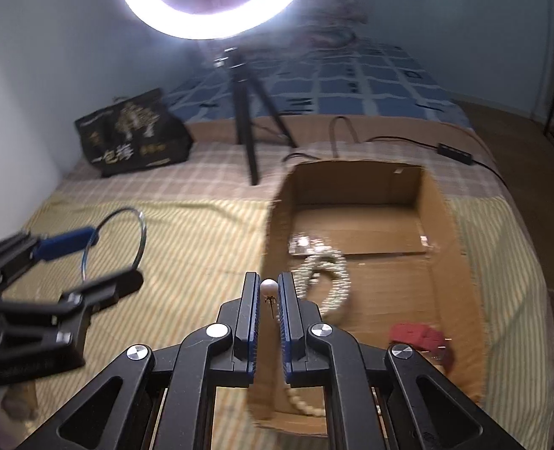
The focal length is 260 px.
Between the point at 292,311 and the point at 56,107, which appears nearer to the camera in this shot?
the point at 292,311

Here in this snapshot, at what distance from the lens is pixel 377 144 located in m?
0.407

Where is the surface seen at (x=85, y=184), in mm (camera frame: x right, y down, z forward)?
(-436, -87, 471)

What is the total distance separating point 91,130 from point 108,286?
0.453 metres

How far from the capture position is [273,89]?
0.691 metres

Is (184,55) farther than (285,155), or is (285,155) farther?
(184,55)

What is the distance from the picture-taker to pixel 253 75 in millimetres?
333

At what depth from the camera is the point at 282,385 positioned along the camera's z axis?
0.624ft

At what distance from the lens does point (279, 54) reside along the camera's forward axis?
909mm

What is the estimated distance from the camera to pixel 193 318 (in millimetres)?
247

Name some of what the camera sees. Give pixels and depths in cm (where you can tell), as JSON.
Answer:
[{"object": "pearl necklace", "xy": [327, 266]}, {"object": "cardboard box", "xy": [274, 219], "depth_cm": 24.8}, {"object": "small pearl stud earring", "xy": [268, 284]}]

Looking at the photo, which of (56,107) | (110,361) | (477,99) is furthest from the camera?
(477,99)

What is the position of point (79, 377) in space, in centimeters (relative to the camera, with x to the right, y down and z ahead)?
(-23.0, 18.6, 20.0)

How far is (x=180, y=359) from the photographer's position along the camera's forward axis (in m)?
0.066

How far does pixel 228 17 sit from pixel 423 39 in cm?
143.7

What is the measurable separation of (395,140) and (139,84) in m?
0.846

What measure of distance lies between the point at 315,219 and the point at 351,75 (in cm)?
65.0

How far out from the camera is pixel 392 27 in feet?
3.394
